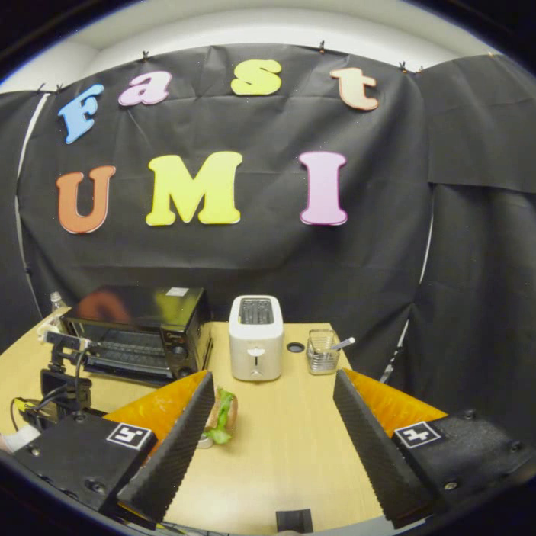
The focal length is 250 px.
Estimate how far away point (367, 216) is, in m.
0.79
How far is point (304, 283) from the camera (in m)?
0.86
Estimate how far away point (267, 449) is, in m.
0.33
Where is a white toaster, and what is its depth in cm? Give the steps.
Pixel: (253, 317)
Opposite edges: (229, 338), (282, 338)
Apparent size = 282 - 229 = 53 px
Physical size ~ 10.7 cm
Distance = focal length * physical size / apparent size = 250 * 10.7 / 53 = 50.5 cm
